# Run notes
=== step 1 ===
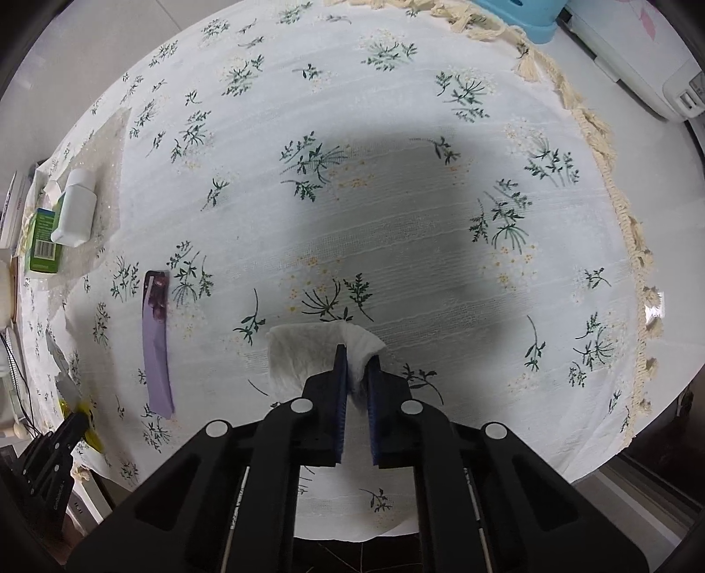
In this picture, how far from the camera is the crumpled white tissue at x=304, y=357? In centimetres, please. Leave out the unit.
13.4
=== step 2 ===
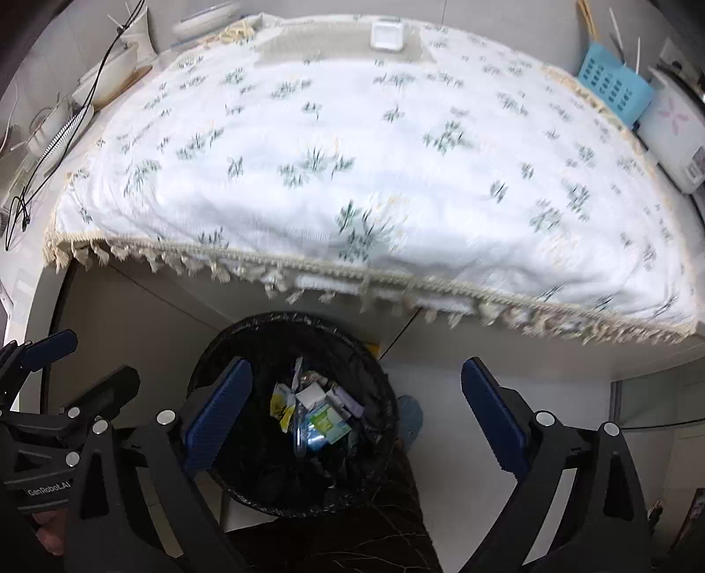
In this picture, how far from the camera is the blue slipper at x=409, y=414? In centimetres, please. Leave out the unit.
82.2
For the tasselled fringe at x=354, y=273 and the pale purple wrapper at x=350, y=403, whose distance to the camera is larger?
pale purple wrapper
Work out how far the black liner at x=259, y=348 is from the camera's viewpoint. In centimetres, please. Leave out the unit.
39.3
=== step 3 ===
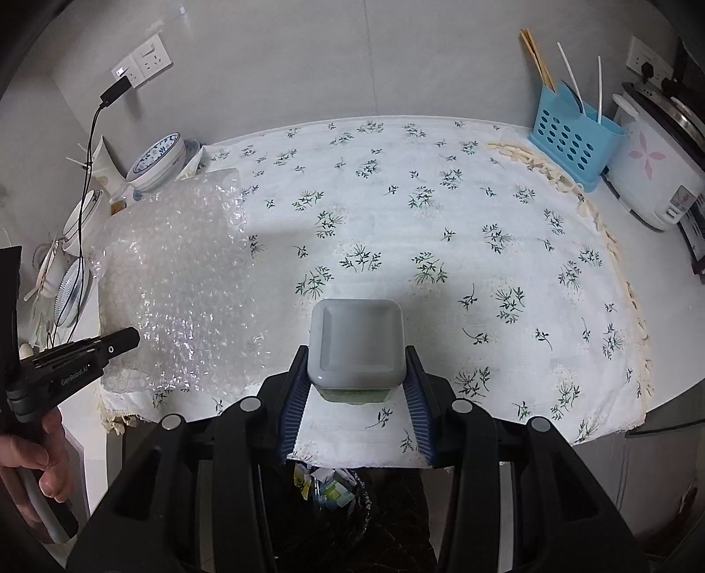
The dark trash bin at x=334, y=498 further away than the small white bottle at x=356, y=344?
yes
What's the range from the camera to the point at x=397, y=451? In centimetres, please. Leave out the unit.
21.3
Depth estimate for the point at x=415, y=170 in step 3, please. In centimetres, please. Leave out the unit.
36.9
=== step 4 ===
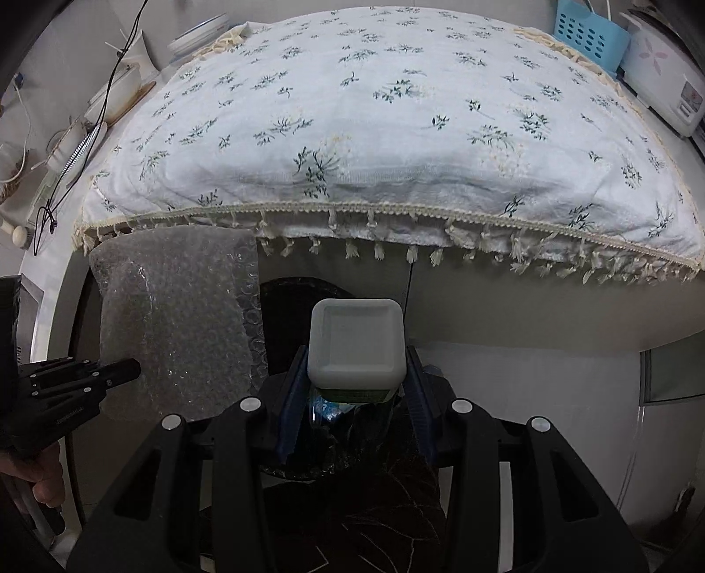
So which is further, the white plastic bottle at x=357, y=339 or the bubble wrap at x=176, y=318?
bubble wrap
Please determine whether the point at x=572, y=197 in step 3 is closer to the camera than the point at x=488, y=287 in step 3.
no
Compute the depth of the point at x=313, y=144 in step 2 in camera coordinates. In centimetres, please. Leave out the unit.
16.7
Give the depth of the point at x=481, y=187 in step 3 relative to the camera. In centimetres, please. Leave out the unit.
34.1
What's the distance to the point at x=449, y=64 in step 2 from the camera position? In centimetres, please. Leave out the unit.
24.0
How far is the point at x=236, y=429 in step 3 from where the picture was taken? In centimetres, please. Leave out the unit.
6.2
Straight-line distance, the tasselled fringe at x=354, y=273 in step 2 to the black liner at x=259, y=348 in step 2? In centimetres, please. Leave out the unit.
28.4
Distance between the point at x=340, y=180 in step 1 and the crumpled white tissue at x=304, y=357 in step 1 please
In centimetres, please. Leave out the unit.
9.5
